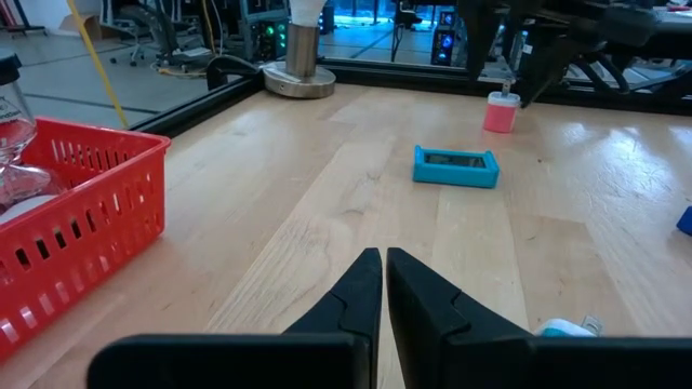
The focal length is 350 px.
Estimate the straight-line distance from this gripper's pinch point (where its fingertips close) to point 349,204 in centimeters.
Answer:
13.0

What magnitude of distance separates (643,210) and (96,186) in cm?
32.6

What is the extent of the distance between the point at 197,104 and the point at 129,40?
4616 millimetres

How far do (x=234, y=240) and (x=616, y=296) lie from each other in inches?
8.04

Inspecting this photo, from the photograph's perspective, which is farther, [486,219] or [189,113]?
[189,113]

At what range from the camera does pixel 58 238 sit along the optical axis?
142mm

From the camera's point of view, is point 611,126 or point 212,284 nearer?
point 212,284

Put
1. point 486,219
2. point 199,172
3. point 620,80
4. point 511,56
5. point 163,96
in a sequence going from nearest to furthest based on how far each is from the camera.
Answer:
point 486,219, point 199,172, point 620,80, point 511,56, point 163,96

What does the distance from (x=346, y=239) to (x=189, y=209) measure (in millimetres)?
108

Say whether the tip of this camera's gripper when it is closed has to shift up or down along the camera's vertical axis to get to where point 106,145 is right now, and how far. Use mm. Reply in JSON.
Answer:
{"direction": "up", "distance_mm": 49}

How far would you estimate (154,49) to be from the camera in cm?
380.6

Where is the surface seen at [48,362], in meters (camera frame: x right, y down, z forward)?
(-0.118, 0.065, 0.136)

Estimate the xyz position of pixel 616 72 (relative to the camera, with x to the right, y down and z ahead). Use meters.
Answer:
(0.325, -0.152, 0.420)

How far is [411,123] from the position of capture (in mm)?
374

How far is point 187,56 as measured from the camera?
11.370ft

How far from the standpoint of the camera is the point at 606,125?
1.243 feet

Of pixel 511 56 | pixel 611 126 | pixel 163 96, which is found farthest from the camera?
pixel 163 96

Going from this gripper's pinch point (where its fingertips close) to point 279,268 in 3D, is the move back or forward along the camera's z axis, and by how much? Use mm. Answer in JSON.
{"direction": "forward", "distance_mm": 75}

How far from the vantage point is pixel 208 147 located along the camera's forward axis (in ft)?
1.026

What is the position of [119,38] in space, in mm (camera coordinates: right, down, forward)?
(-2629, -1832, 3971)

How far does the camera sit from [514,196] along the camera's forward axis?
0.252 metres

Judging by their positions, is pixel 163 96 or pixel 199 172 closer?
pixel 199 172

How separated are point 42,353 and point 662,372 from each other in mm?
192

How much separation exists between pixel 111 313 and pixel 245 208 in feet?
0.319

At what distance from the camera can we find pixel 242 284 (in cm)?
17.4

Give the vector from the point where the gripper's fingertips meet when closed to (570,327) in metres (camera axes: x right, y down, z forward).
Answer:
(0.066, 0.026, 0.010)

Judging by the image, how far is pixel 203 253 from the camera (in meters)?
0.193
